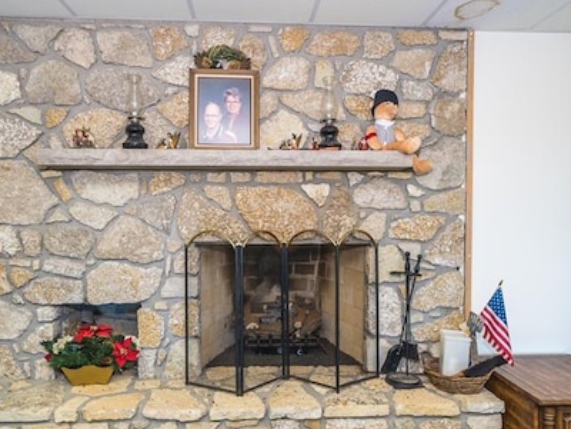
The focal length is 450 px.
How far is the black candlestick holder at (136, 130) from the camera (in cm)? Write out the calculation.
Opposite edges: (135, 115), (135, 149)
Physical size ~ 17.7 cm
Size in pixels = 149 - 115 = 34 px
Distance from the camera = focal length * physical size / size in pixels = 450 * 17.7 / 34 = 234.3 cm
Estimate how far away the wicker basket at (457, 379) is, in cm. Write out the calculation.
Opposite edges: (424, 371), (485, 388)
Physical size ~ 31.7 cm
Size in pixels = sqrt((485 - 424)**2 + (388 - 371)**2) = 63 px
Distance from the camera = focal length * physical size / size in pixels = 450 * 31.7 / 63 = 226.4 cm
